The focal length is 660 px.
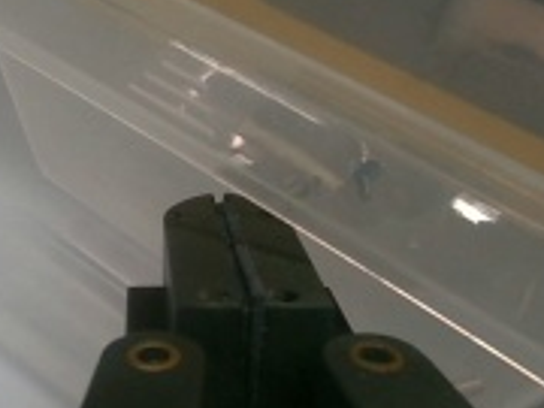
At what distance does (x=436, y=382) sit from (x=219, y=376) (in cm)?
2.5

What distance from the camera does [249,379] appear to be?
0.266 ft

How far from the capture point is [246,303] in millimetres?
82

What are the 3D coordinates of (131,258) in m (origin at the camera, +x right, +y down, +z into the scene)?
(-0.039, 0.015, 0.177)

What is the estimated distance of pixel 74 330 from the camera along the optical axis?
16.5 centimetres

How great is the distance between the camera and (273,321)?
0.08m

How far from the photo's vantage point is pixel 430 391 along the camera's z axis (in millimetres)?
71

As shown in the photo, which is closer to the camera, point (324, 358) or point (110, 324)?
point (324, 358)

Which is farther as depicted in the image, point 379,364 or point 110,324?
point 110,324

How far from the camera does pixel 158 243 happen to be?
0.18 meters

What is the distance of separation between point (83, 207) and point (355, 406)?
0.13 metres

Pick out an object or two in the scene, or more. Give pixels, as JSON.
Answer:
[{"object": "clear drawer", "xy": [364, 146]}]

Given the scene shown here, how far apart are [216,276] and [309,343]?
1.5 cm

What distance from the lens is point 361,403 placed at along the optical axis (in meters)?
0.07

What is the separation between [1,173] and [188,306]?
0.431 feet

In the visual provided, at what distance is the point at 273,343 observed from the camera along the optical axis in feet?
0.27

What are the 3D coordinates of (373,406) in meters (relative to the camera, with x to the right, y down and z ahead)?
(0.010, 0.020, 0.067)
